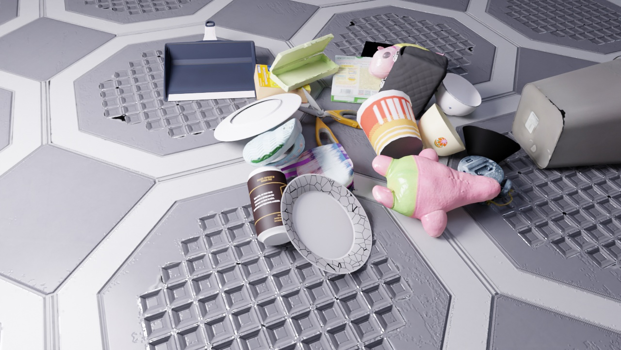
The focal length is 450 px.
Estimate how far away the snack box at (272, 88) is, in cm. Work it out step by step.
Edges: (255, 95), (307, 99)
Actual span ≈ 12.9 cm
Span in pixels = √((307 - 255)² + (99 - 95)²) = 52 px
Distance from the camera = focal length · actual span / span in pixels = 450 · 12.9 / 52 = 111.6 cm
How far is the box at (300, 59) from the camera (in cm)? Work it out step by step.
Edges: (271, 78), (333, 35)
Actual span ≈ 18.6 cm
Span in pixels = √((333 - 271)² + (78 - 35)²) = 75 px
Distance from the camera = focal length · actual span / span in pixels = 450 · 18.6 / 75 = 111.6 cm
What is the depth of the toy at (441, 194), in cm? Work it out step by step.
Edges: (372, 162), (500, 190)
Actual span ≈ 24.8 cm
Span in pixels = √((500 - 372)² + (190 - 162)²) = 131 px
Distance from the camera = focal length · actual span / span in pixels = 450 · 24.8 / 131 = 85.2 cm
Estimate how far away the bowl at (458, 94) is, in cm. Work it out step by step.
Edges: (438, 86), (475, 109)
Actual span ≈ 10.5 cm
Span in pixels = √((475 - 438)² + (109 - 86)²) = 44 px
Distance from the camera = focal length · actual span / span in pixels = 450 · 10.5 / 44 = 107.4 cm
